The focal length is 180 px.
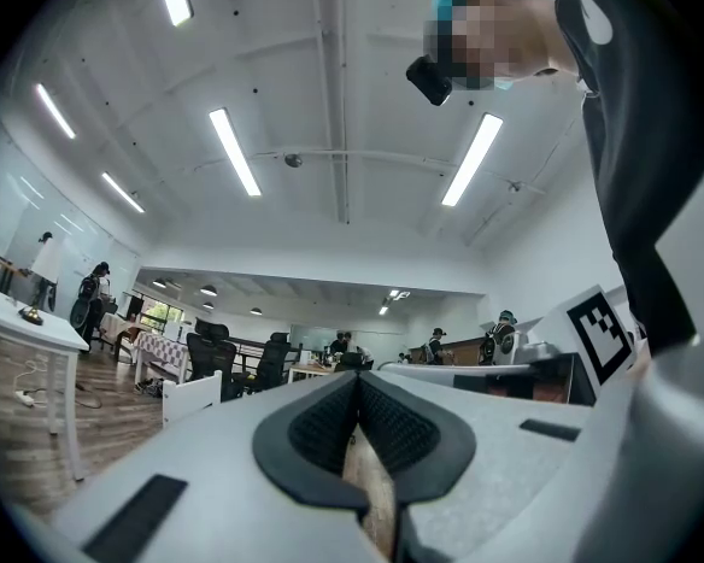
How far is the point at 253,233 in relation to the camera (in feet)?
11.378

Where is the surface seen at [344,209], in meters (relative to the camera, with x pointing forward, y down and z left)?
(3.185, -1.316, 0.145)

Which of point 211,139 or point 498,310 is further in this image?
point 498,310

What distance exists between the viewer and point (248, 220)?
11.794 feet

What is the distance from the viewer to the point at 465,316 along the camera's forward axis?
3953 mm

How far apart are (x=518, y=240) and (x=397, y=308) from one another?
3622 mm

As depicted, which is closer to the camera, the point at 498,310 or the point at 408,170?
the point at 408,170

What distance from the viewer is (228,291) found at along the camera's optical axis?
18.384ft

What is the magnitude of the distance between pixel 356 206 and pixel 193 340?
3039 millimetres

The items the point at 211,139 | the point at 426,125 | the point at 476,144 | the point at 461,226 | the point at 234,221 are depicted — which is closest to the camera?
the point at 476,144

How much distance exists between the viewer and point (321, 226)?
3505 mm

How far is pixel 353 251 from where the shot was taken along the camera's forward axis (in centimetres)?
329.3

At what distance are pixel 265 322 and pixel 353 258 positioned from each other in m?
3.832

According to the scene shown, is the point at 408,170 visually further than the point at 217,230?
No

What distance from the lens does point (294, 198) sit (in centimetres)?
328.7

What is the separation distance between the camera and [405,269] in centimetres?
316.2

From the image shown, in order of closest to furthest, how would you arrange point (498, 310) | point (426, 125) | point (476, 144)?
point (476, 144)
point (426, 125)
point (498, 310)

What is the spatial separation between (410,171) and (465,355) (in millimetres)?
4021

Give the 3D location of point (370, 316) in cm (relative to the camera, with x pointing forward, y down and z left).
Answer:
(528.4, 103.3, -54.8)

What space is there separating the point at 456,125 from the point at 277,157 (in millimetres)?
2596

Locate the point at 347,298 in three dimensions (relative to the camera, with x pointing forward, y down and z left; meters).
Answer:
(5.444, 0.507, 0.130)

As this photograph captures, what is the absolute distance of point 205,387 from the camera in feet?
1.599

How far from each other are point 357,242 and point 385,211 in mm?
789
